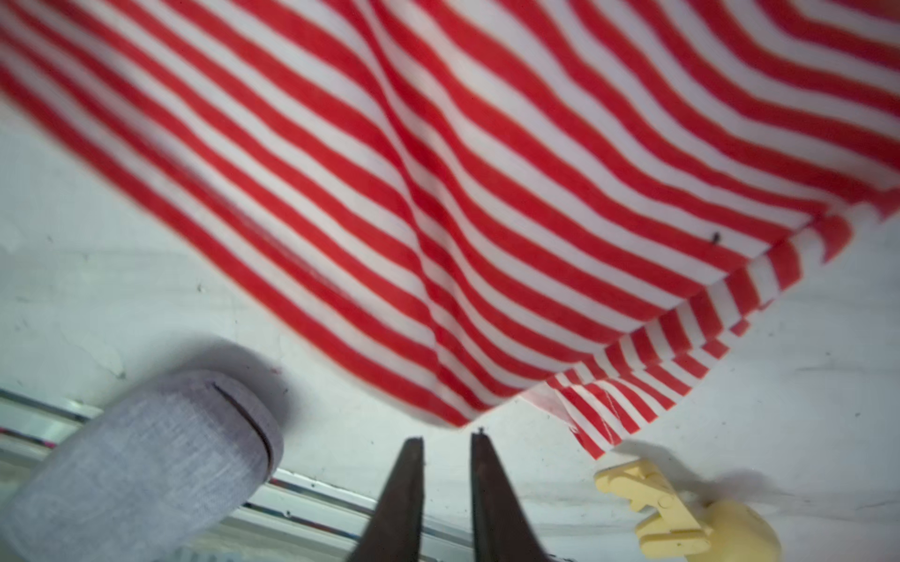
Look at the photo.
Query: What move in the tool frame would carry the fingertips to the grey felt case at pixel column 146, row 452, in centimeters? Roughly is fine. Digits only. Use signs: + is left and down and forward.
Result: [12, 3, 2]
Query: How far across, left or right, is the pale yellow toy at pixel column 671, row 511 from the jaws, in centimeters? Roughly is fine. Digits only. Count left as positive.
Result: -11
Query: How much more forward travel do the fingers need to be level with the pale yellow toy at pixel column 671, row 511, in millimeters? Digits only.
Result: 30
